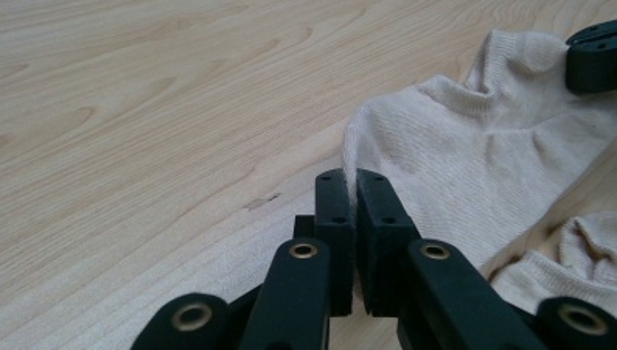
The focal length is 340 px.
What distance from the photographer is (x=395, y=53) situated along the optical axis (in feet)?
0.850

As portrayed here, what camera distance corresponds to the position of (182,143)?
18.6 centimetres

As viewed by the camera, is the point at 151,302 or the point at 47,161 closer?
the point at 151,302

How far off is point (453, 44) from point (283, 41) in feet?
0.455

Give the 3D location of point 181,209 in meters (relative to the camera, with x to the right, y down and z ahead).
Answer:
(-0.060, 0.016, 0.161)

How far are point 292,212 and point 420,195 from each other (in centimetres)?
6.1

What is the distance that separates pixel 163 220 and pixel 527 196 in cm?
16.5

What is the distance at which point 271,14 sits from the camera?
0.923ft

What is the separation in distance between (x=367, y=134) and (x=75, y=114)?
0.547ft

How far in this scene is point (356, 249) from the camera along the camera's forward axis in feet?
0.310

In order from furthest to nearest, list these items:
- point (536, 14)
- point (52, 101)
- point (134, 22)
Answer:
point (536, 14) → point (134, 22) → point (52, 101)

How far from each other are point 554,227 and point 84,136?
253 millimetres

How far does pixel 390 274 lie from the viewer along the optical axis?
0.257 feet

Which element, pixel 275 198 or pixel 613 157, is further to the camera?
pixel 613 157

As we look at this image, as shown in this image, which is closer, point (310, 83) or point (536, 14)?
point (310, 83)

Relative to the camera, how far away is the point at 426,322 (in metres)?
0.067

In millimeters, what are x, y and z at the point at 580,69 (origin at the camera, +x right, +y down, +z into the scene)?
(125, -49, 151)

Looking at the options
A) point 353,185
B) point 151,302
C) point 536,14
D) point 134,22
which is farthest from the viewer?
point 536,14

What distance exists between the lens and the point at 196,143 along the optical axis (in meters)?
0.187

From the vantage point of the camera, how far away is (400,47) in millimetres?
265

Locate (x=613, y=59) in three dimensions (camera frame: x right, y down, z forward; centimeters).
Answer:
(13.1, -4.9, 14.2)

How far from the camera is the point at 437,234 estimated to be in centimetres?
12.5

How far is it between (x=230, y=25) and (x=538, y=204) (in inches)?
9.46
